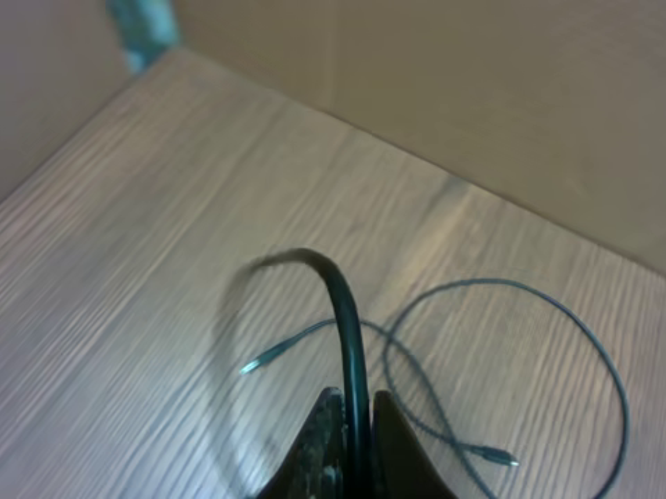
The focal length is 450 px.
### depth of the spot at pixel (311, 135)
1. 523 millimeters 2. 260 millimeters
1.

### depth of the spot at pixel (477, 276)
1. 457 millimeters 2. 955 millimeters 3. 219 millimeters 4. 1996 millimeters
1.

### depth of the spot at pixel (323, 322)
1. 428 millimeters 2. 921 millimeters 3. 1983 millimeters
1.

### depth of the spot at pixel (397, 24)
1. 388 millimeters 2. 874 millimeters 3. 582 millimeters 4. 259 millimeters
1.

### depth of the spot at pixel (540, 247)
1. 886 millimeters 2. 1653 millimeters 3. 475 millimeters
3.

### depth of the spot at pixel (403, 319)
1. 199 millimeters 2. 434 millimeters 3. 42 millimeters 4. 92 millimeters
2.

